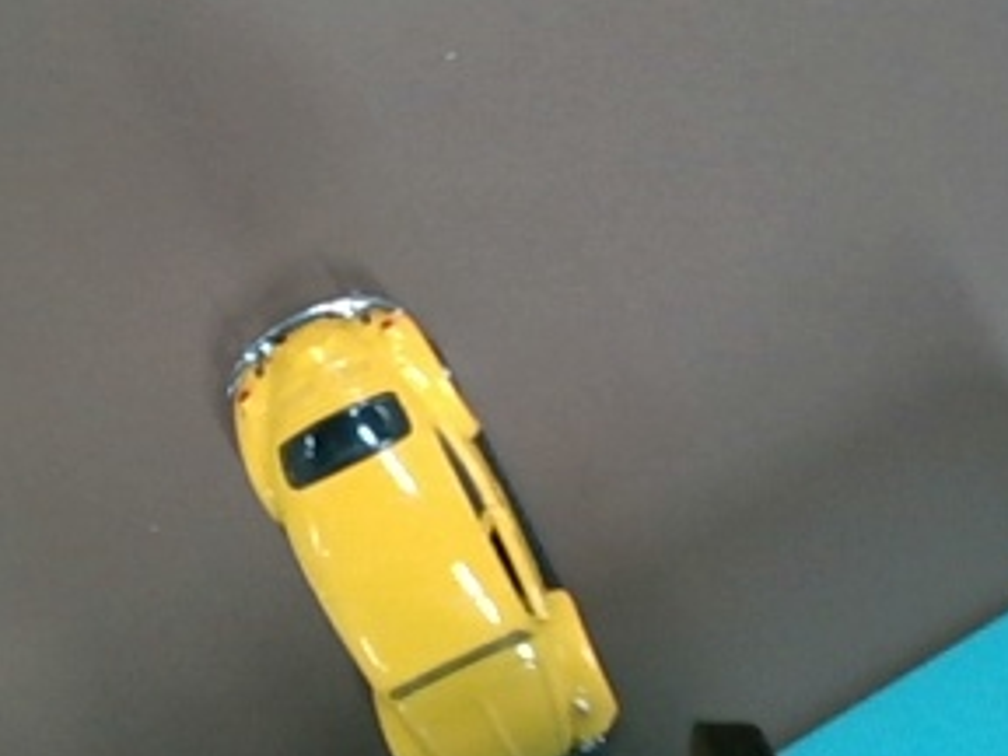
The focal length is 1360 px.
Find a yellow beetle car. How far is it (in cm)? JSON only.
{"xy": [365, 453], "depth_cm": 26.1}
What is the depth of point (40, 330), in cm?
28.8
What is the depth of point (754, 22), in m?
0.279
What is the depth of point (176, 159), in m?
0.284
